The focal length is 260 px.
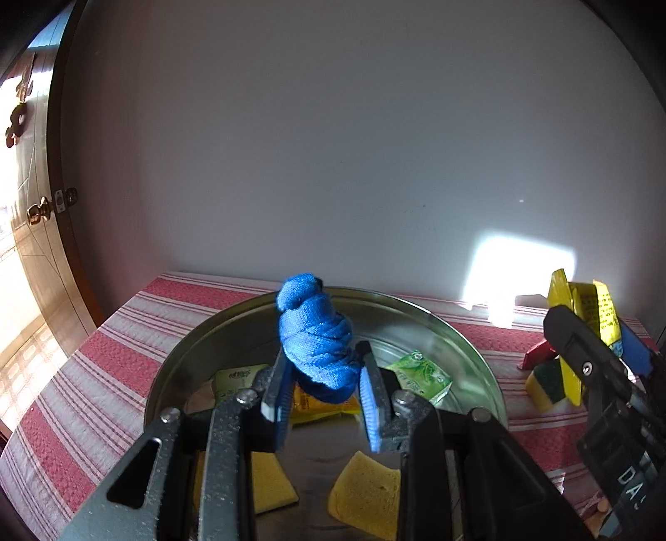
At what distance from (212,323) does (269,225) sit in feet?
0.675

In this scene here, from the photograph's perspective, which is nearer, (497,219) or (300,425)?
(300,425)

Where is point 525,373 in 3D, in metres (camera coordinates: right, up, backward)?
(0.241, -0.107, -0.224)

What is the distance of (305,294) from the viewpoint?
4.10 inches

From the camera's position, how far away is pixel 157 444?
5.3 centimetres

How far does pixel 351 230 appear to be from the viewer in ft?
1.183

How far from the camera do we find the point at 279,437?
0.230 ft

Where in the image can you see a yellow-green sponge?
[545, 383]

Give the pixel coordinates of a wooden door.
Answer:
(38, 233)

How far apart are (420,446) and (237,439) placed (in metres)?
0.050

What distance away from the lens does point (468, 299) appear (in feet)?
1.217

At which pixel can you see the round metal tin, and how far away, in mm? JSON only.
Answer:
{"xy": [467, 348], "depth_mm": 191}

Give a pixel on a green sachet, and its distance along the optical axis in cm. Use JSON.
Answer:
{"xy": [421, 375], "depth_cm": 20.4}

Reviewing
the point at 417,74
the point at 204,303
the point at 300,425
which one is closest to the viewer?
the point at 300,425

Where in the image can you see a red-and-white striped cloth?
(83, 375)

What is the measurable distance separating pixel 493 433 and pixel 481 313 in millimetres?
336

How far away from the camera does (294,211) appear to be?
363 mm

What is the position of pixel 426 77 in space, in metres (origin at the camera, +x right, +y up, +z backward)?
(0.127, 0.264, -0.226)

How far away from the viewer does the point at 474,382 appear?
0.179 meters

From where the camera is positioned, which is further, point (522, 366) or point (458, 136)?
point (458, 136)

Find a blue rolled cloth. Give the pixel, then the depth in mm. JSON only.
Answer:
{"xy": [319, 337], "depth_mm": 100}

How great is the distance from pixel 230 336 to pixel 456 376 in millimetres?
222

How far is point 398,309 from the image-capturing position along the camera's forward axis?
248 mm
